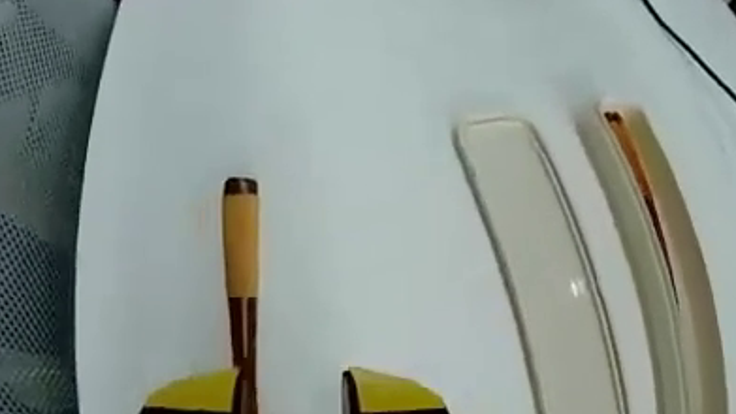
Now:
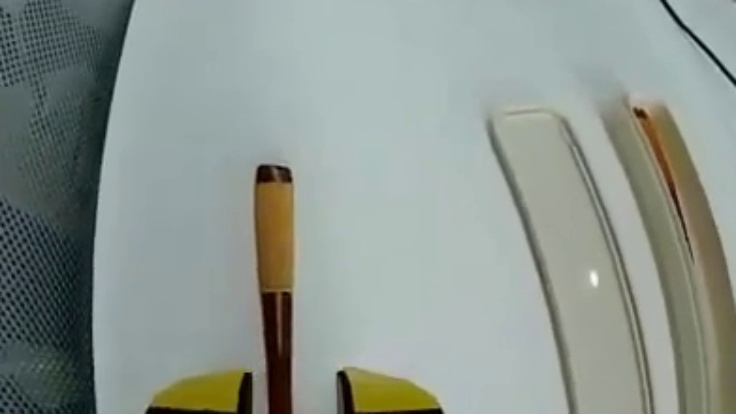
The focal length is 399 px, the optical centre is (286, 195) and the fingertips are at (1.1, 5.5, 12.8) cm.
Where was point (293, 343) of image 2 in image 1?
[258, 346]
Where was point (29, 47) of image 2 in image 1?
[17, 60]
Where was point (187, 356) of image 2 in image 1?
[164, 359]
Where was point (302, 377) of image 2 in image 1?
[266, 378]
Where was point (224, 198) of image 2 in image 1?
[196, 208]
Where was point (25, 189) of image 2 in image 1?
[15, 199]
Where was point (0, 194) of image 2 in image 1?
out of view
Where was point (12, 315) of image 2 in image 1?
[1, 320]
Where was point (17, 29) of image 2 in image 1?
[7, 43]
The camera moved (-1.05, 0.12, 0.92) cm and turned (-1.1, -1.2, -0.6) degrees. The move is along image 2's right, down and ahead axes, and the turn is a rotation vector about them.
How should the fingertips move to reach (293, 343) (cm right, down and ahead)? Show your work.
Match in image 1: (258, 346)
Lens distortion: too large to triangulate
Depth ≈ 14.7 cm
Right of the camera ≈ 0.3 cm
Down from the camera ≈ 5.7 cm
Offset = (right, down, depth) - fingertips = (0.3, 5.7, 14.7) - (1.1, 5.5, 12.8) = (-0.8, 0.2, 1.9) cm
If I closed now, would that point be between the fingertips? no
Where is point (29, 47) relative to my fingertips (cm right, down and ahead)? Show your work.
Match in image 1: (17, 60)
Lens distortion: too large to triangulate
Depth ≈ 17.3 cm
Right of the camera ≈ -14.0 cm
Down from the camera ≈ -8.0 cm
Offset = (right, down, depth) - fingertips = (-14.0, -8.0, 17.3) - (1.1, 5.5, 12.8) = (-15.1, -13.5, 4.5) cm
If I closed now, would that point be between the fingertips? no
